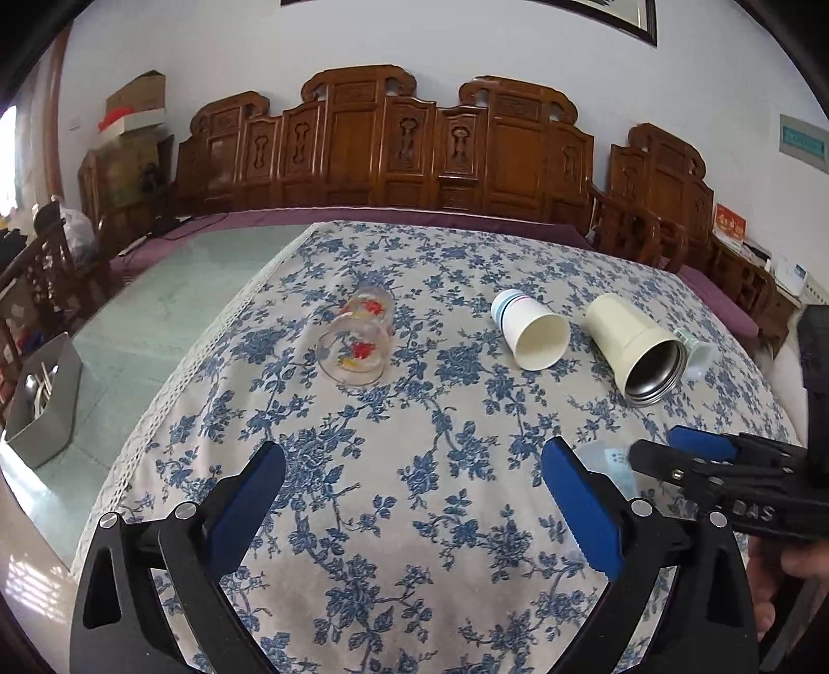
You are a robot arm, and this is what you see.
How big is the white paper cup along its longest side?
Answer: 0.100 m.
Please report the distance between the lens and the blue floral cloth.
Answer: 0.208 m.
